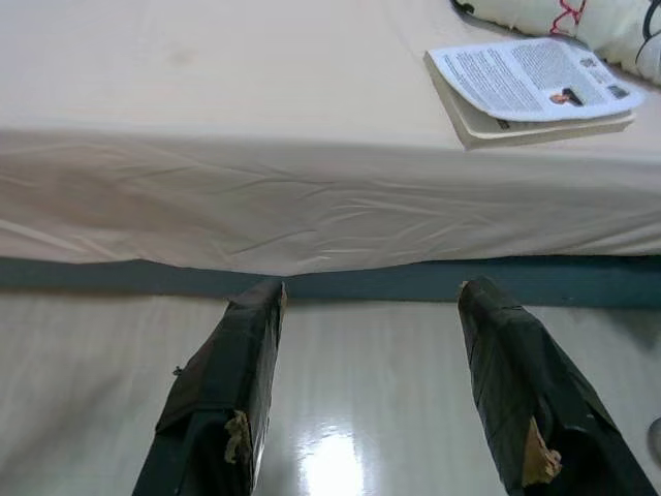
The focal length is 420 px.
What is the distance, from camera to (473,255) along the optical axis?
1.879ft

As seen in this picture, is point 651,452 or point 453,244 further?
point 651,452

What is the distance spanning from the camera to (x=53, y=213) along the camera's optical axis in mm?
526

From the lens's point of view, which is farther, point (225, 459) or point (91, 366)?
point (91, 366)

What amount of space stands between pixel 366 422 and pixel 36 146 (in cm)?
60.7

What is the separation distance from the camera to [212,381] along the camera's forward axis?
0.219 ft

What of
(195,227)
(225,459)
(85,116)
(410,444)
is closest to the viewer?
(225,459)

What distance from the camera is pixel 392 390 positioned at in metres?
0.732

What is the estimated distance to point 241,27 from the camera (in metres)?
0.515

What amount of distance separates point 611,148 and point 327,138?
0.318 metres

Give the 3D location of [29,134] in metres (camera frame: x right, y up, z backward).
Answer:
(-0.316, 0.114, -0.437)

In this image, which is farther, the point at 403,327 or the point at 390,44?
the point at 403,327

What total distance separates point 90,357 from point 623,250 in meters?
0.885

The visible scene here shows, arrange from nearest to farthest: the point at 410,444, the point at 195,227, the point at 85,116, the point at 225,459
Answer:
the point at 225,459 → the point at 85,116 → the point at 195,227 → the point at 410,444

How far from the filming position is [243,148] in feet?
1.454

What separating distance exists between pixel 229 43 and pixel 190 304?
48.6cm

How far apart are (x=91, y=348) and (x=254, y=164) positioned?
1.817 ft

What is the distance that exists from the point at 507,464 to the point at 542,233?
1.708 ft

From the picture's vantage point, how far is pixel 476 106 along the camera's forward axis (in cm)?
44.5

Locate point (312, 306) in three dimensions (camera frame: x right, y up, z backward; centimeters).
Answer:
(-3.4, -12.1, -80.6)

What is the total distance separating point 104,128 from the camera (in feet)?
1.437

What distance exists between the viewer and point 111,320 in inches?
31.08

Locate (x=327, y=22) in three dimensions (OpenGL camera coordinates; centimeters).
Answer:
(-0.2, 28.1, -53.0)
